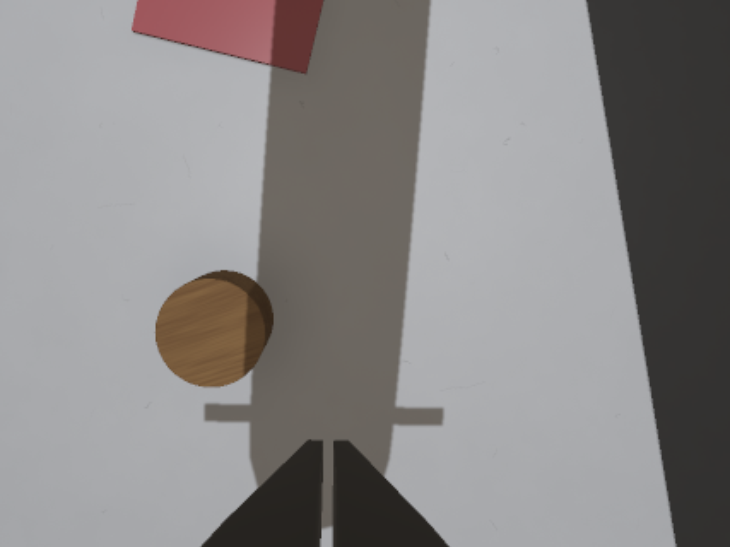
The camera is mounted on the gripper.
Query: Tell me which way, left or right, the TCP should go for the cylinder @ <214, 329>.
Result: left
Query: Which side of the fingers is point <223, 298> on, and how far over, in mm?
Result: left 57
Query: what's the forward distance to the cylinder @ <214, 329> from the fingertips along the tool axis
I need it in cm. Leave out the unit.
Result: 12
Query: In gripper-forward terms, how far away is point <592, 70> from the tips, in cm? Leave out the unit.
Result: 15
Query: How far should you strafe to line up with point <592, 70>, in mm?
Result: right 153
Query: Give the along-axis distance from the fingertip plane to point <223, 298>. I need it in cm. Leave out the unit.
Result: 12
